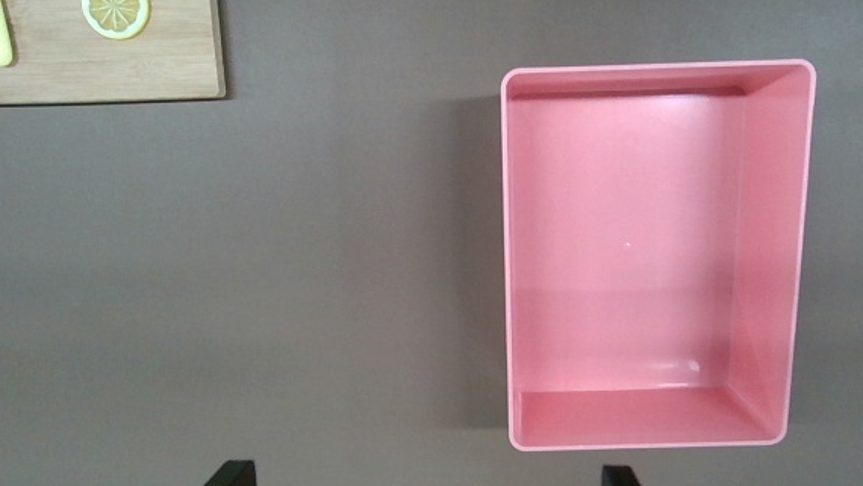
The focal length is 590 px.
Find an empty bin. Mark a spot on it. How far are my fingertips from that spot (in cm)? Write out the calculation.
Where the fingertips would meet: at (434, 476), depth ≈ 16.4 cm
Empty bin: at (795, 246), depth ≈ 47.2 cm
Ahead = object depth - fingertip depth = 47.2 - 16.4 = 30.8 cm
Right of the fingertips ≈ 27.2 cm
Down from the fingertips ≈ -7.3 cm
Total distance = √(ahead² + right² + down²) = √(30.8² + 27.2² + (-7.3)²) = 41.7 cm
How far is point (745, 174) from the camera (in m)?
0.55
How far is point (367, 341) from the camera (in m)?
0.60
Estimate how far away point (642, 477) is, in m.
0.62
